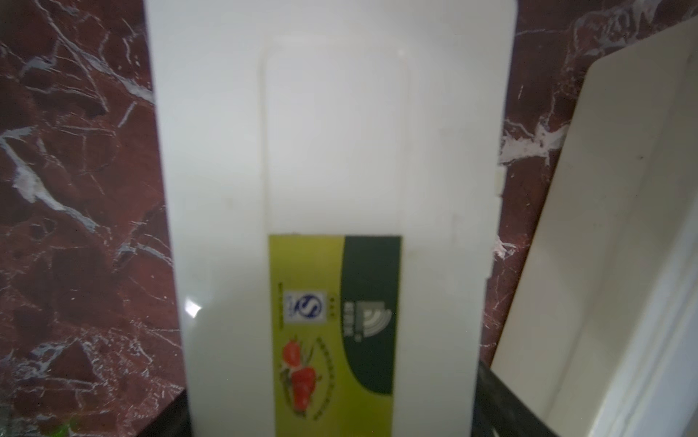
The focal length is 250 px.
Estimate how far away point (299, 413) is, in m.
0.061
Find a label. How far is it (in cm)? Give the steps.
Pixel: (335, 276)
Endpoints: (273, 335), (395, 335)
Span in pixels = 395 - 273 = 122 px
True span ≈ 2.9 cm
Distance from the camera = focal length × true span / span in pixels = 250 × 2.9 / 122 = 5.9 cm
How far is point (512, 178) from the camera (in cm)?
16.9
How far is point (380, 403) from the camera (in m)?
0.062
